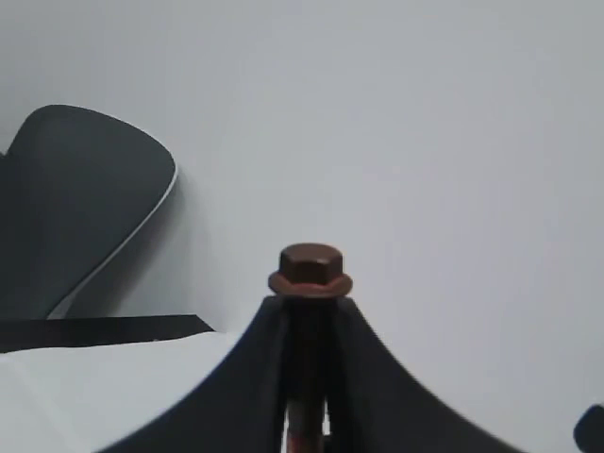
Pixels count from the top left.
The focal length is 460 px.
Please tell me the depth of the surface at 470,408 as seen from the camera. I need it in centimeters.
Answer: 62.0cm
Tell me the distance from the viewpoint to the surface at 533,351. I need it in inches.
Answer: 23.2in
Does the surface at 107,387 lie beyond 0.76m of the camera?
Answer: No
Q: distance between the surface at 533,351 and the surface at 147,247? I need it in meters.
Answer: 0.729m
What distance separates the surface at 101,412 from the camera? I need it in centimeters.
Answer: 49.8cm
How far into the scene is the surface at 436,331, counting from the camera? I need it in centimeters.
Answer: 65.4cm
